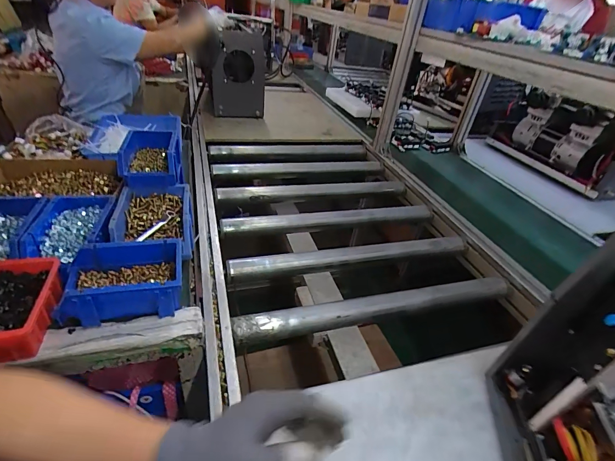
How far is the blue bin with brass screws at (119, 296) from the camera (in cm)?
48.3
